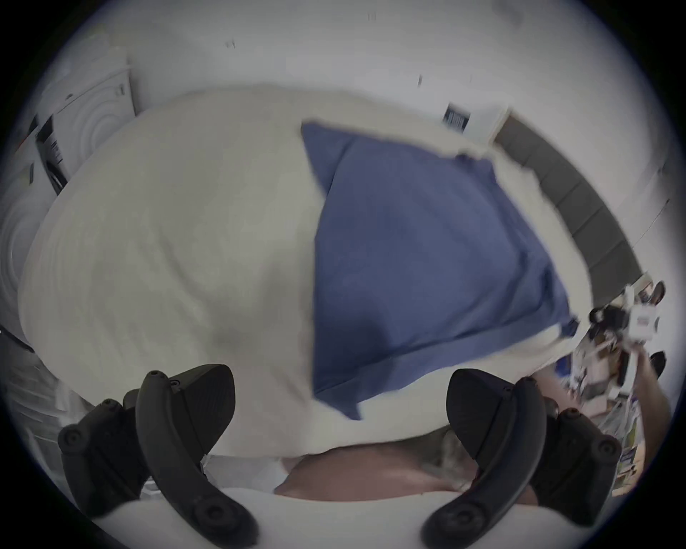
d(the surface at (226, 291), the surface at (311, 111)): 55 centimeters.
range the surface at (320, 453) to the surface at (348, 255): 20 centimeters.
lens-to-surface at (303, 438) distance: 13 centimeters.
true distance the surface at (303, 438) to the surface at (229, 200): 28 centimeters.
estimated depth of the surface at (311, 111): 44 centimeters.
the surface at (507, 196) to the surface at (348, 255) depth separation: 20 centimeters.
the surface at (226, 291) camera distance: 18 centimeters.
